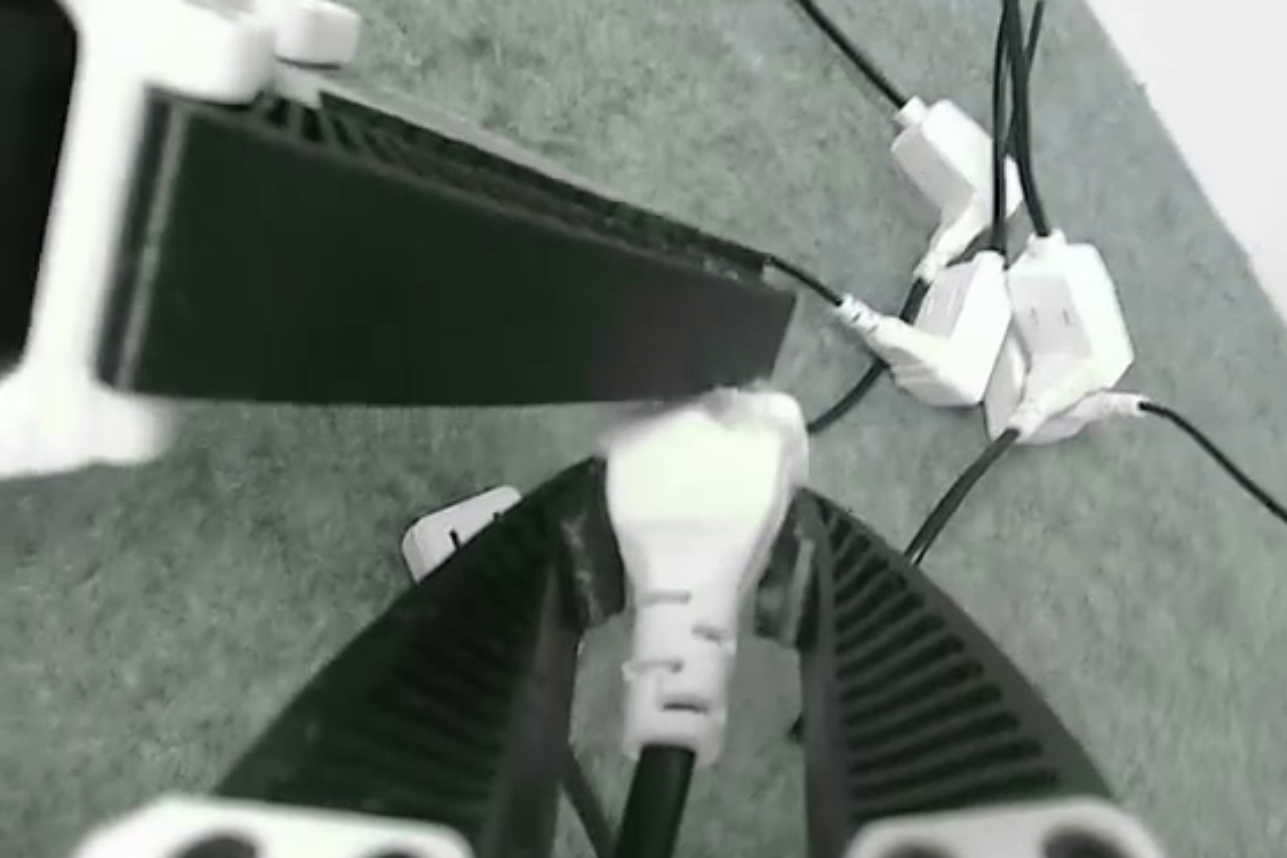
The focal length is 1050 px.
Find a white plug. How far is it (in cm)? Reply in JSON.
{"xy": [685, 583], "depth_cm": 12.1}
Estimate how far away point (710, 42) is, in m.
0.392
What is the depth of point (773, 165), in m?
0.386
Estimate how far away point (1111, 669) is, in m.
0.378
